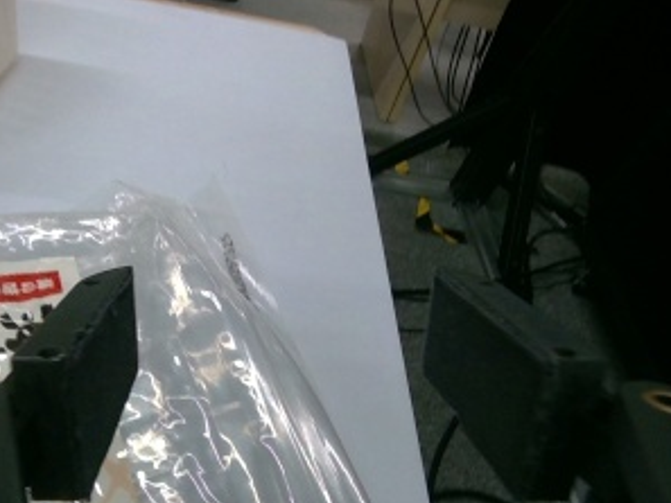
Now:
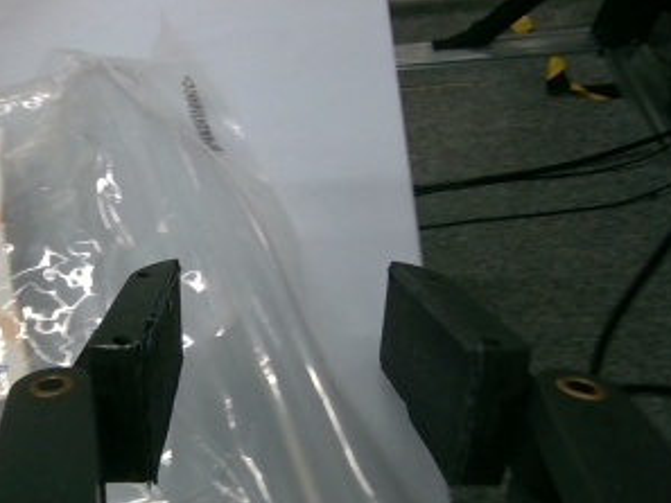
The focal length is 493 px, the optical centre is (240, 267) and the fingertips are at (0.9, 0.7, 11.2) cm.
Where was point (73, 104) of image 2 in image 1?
[139, 247]
